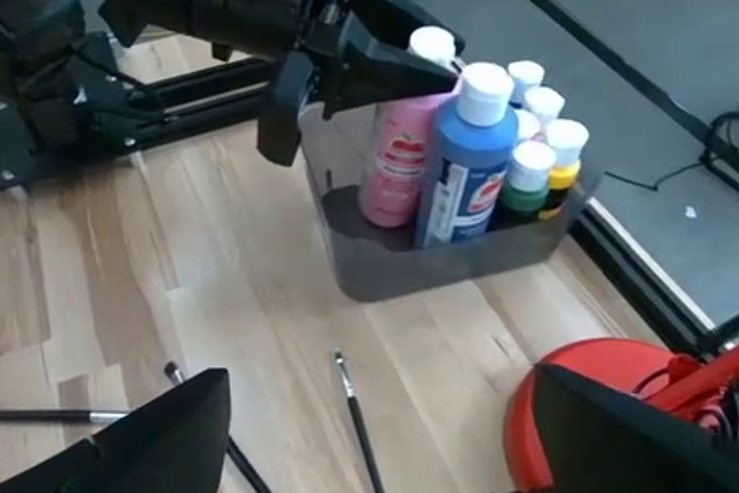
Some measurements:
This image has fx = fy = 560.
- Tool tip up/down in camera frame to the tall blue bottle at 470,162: up
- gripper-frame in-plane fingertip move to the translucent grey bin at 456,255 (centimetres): right by 7 / down by 6
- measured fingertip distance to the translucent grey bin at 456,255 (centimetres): 30
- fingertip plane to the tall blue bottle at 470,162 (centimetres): 24
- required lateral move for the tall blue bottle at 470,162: right
